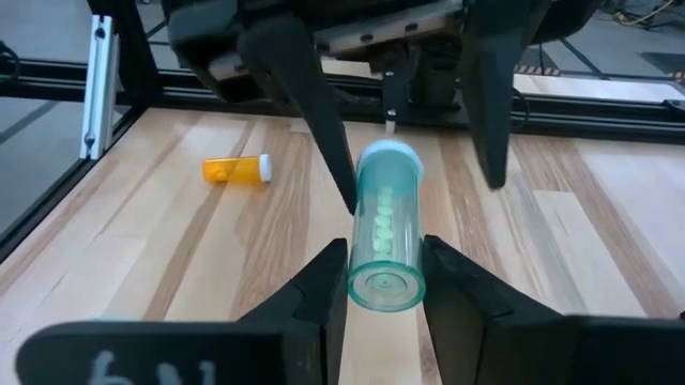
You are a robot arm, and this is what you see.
**Question:** State how much farther from the camera the spot at pixel (120,135) is than the teal-green bottle @ (384,241). Tell me briefly.
**Answer:** 29 centimetres farther.

**Question:** Tell me how much more distant the spot at pixel (15,190) is than the spot at pixel (110,332). Tell me briefly.
**Answer:** Roughly 29 centimetres farther from the camera.

**Question:** Between the spot at pixel (324,353) and the teal-green bottle @ (384,241), what's the distance? Tell me briefly.
**Answer:** Around 4 centimetres.

**Question:** From this vantage point, how far off is the spot at pixel (324,34)? Tell me briefly.
**Answer:** Approximately 15 centimetres.

**Question:** How far is the spot at pixel (605,26) from me, looking through this camera? Tell me briefly.
**Answer:** Roughly 352 centimetres.

**Question:** What's the 3D distance the spot at pixel (324,34) to the spot at pixel (110,332)? Answer in a sentence.
**Answer:** My estimate is 14 centimetres.

